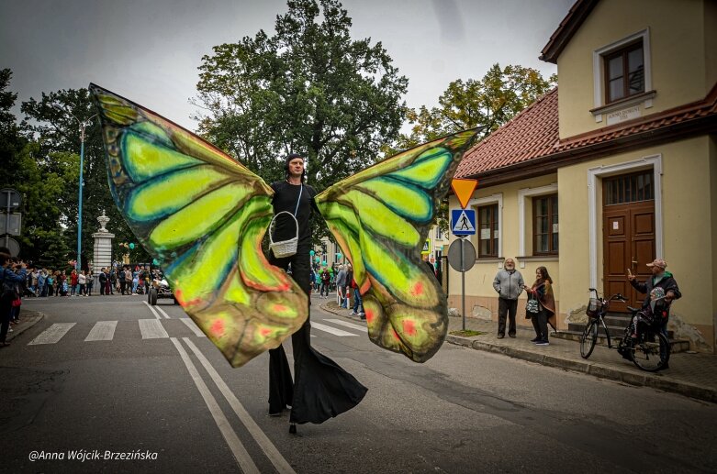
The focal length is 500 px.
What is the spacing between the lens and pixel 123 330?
1279 cm

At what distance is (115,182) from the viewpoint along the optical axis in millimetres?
3697

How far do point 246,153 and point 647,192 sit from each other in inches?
936

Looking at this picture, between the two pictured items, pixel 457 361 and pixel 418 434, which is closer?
pixel 418 434

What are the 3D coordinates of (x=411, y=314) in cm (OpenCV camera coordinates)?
(44, 63, 410)

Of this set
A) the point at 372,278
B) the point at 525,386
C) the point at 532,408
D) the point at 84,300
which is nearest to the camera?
the point at 372,278

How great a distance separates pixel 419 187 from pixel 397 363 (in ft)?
16.5

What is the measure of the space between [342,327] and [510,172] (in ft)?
22.6

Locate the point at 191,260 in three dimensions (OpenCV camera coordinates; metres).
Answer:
(-1.29, 0.18, 3.85)

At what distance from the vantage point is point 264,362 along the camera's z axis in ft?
26.7

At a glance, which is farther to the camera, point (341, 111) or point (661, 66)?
point (341, 111)

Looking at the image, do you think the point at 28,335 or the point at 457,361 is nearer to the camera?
the point at 457,361

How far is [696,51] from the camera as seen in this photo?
10.4 meters

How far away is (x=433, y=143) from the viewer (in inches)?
164

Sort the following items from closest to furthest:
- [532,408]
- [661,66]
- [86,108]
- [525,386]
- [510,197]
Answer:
[532,408]
[525,386]
[661,66]
[510,197]
[86,108]

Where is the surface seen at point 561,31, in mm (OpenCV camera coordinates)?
(5358, -5430, 13227)

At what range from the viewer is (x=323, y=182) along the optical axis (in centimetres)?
3059

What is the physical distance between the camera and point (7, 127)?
3391 centimetres

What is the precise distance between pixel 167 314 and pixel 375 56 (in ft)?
74.7

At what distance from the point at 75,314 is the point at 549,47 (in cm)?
1775

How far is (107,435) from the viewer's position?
14.6 ft

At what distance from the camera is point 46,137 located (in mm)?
55656

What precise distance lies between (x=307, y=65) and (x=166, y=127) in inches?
1141
